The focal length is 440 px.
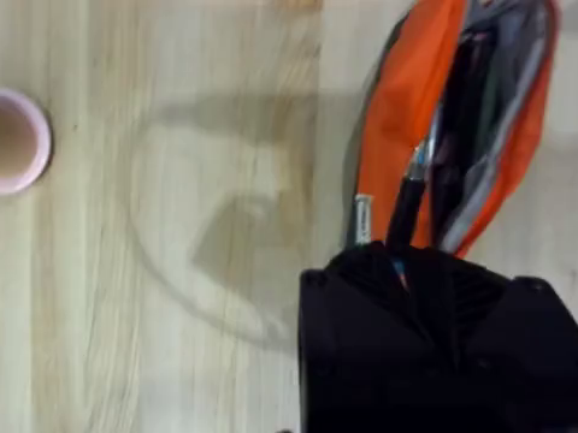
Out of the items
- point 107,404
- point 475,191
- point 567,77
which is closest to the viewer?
point 475,191

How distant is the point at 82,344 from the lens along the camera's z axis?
0.36m

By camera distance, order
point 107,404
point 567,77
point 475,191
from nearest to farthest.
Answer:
1. point 475,191
2. point 567,77
3. point 107,404

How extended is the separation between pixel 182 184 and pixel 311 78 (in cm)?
13.2

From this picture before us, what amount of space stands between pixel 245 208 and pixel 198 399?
16.4 centimetres

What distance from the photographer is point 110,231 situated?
1.168ft

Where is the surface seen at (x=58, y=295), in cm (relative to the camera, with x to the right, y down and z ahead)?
(-19.0, 6.5, 36.0)

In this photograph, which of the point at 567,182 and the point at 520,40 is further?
the point at 567,182

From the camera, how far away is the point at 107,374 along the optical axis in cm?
36.3

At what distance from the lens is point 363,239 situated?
30.7cm

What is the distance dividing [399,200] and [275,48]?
0.666 feet

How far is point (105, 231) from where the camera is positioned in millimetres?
356

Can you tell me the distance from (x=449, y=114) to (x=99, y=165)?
0.886 ft

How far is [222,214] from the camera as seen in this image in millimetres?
353

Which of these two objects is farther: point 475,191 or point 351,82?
point 351,82

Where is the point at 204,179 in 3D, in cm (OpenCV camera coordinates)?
(-6.8, -2.9, 35.1)

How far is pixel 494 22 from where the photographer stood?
0.30 meters

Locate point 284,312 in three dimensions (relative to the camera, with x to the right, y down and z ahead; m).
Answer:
(-0.003, 0.078, 0.357)

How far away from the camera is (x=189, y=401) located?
1.190ft

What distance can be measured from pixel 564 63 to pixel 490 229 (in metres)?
0.14

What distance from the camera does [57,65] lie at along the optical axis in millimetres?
348

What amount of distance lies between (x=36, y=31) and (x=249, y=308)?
0.907ft

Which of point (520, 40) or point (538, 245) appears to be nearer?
point (520, 40)
